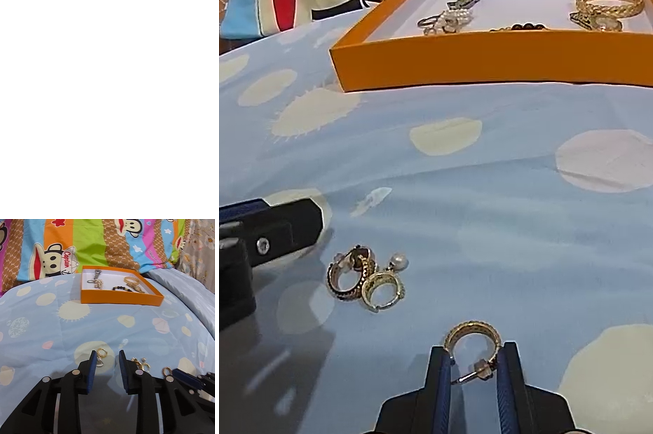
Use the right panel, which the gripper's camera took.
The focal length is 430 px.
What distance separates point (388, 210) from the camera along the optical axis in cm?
18.1

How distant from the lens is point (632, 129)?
188 mm

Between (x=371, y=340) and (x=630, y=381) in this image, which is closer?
(x=630, y=381)

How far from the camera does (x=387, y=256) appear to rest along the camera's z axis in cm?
16.4

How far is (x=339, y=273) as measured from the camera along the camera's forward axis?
16.2cm

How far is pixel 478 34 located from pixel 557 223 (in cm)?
12.1

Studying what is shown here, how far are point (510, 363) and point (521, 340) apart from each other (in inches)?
0.85

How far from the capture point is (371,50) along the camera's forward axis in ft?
0.801

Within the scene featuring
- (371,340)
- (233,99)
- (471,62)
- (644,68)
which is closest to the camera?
(371,340)

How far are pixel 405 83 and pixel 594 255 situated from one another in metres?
0.164

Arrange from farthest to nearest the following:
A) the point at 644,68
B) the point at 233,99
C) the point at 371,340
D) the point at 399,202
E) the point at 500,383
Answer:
the point at 233,99 → the point at 644,68 → the point at 399,202 → the point at 371,340 → the point at 500,383

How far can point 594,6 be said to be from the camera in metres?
0.295

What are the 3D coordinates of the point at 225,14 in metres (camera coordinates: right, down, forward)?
(-0.276, -0.267, 0.474)

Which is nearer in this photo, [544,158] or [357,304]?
[357,304]

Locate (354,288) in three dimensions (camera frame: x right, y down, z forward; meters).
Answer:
(-0.029, 0.025, 0.153)

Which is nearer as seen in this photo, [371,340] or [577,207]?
[371,340]

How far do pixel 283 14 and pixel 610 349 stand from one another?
1.670 feet

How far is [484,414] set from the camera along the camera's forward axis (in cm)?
11.3

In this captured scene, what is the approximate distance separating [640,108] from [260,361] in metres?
0.205

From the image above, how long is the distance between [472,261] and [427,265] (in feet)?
0.053

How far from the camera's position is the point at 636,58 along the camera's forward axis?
0.663 ft

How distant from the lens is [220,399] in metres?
0.135

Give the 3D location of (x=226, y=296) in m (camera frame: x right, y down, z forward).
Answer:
(-0.047, 0.017, 0.088)
